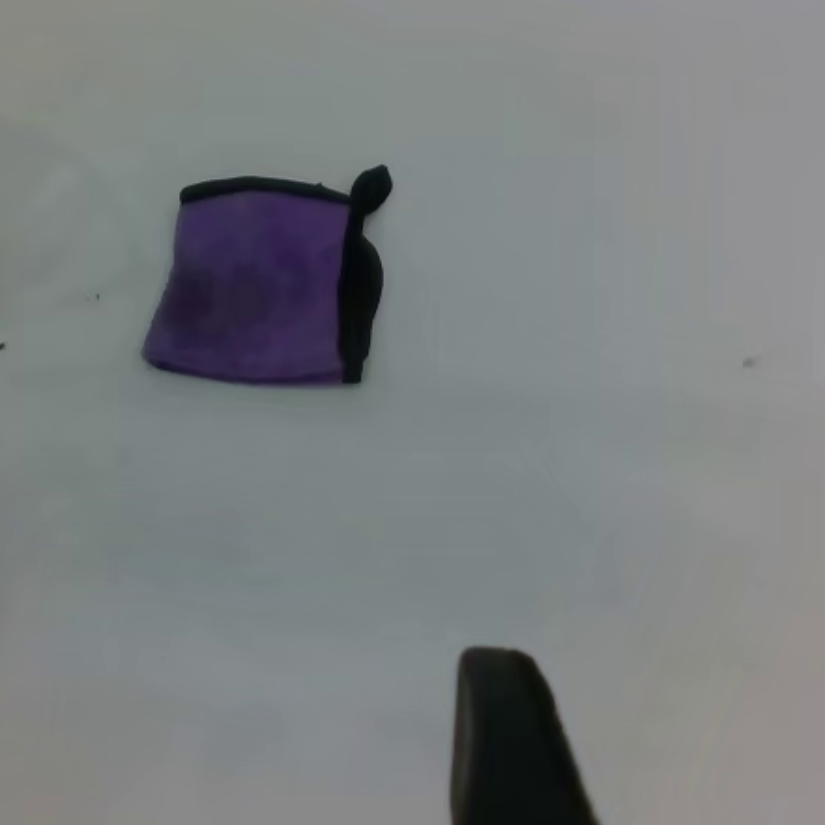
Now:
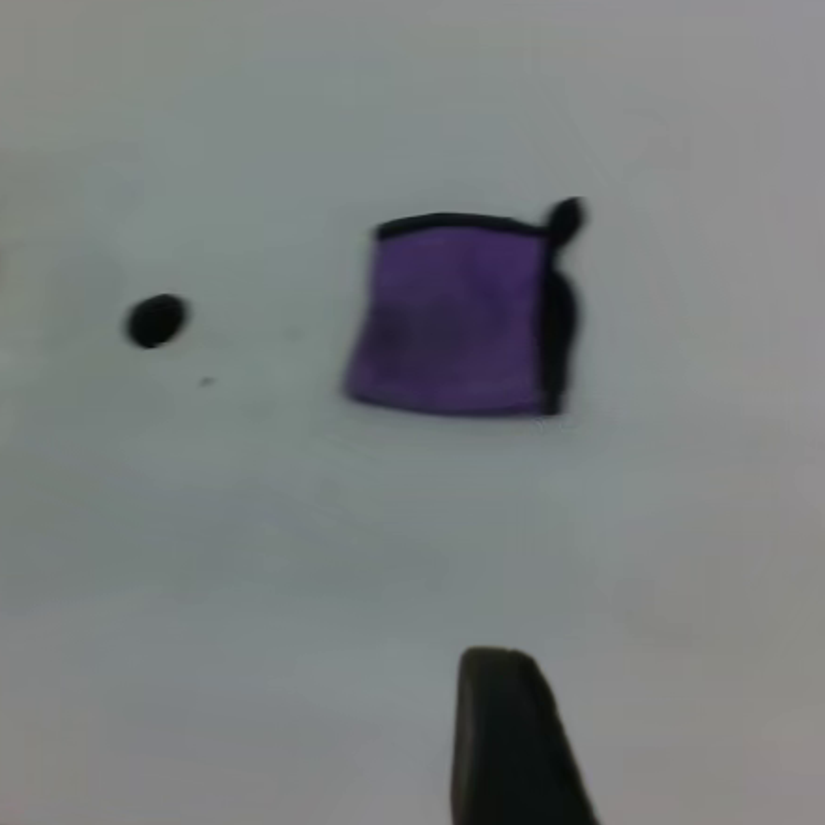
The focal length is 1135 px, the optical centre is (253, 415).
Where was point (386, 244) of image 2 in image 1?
[192, 207]
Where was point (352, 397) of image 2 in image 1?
[156, 365]
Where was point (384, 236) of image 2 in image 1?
[191, 199]
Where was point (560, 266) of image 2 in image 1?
[365, 235]
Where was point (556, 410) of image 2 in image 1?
[358, 380]
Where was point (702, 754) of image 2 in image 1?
hidden
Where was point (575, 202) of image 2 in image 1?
[384, 171]
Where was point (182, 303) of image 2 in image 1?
out of view
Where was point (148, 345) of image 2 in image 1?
out of view
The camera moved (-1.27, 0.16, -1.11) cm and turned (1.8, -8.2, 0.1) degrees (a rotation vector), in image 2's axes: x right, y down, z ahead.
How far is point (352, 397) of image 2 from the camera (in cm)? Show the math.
In image 1: (156, 365)
Lens distortion: small
Without the rotation = (156, 365) rotated by (-1.8, 8.2, -0.1) degrees = (319, 401)
Shift in x = 319 - 352 = -33 px
Pixels from centre = 319 - 253 = 66 px
Depth = (focal length * move right - pixels from centre * move ahead) / shift = (1135 * (-1.27) - 66 * (-1.11)) / (-33) = (-1441.45 - (-73.26)) / (-33) = -1368.19 / (-33) = 41.5 cm
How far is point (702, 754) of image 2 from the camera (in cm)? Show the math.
In image 1: hidden, so can't triangulate
Estimated depth ≈ 33.2 cm
